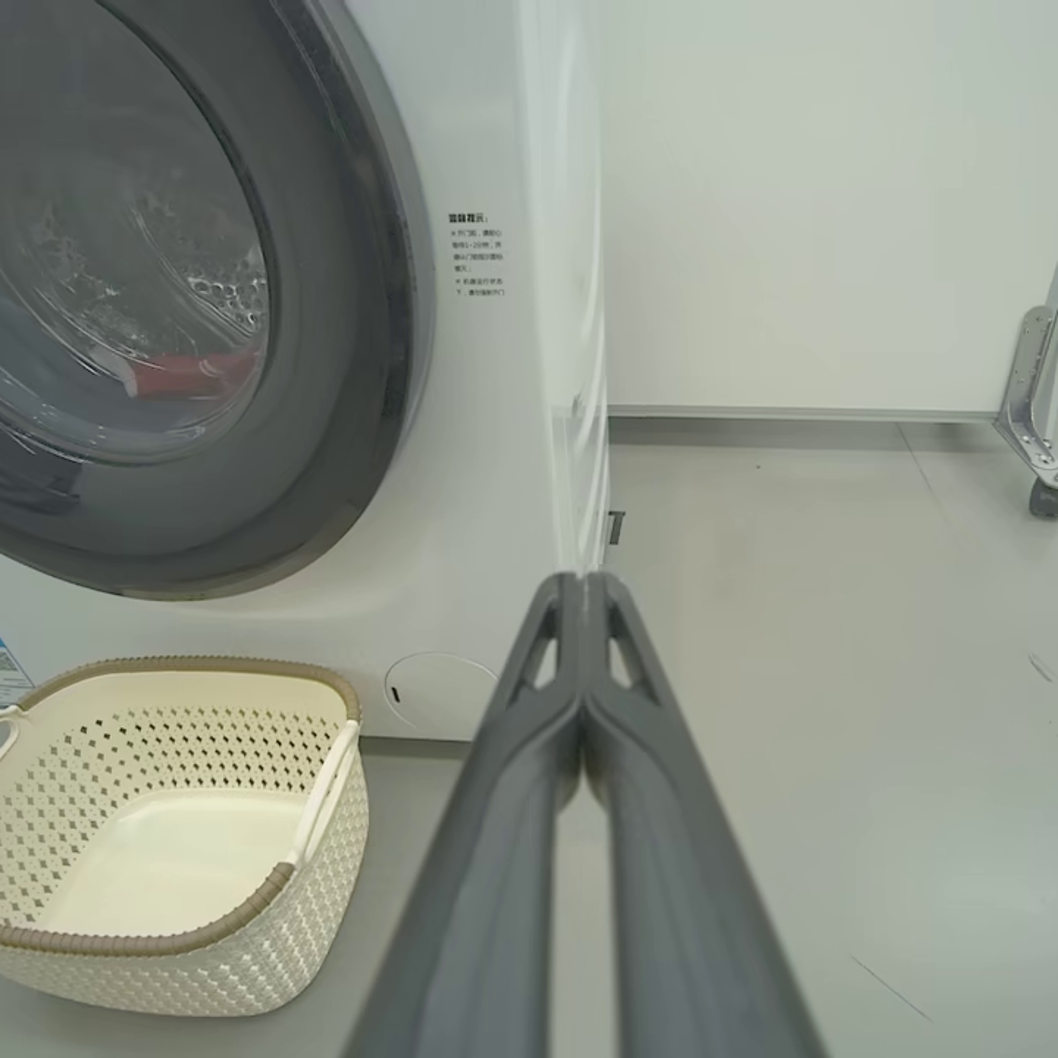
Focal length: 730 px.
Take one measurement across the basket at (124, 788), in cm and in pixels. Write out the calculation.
Physical span: about 24.3 cm
Edges: (106, 1005), (135, 660)
Apparent span = sqrt((135 - 106)^2 + (1005 - 660)^2) = 346 px
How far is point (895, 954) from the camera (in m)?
0.498
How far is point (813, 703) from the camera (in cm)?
69.2
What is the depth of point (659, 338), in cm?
99.8
